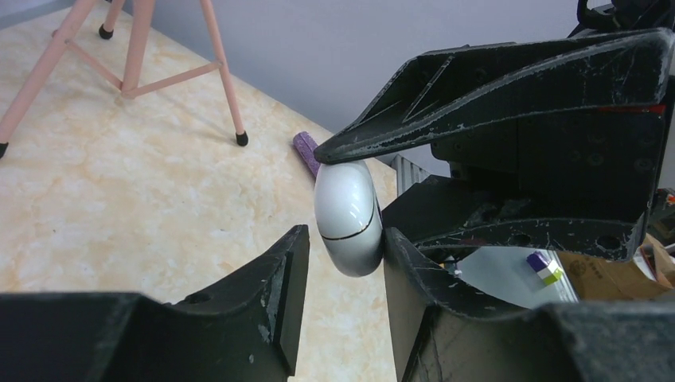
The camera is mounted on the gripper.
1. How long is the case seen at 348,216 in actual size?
45 millimeters
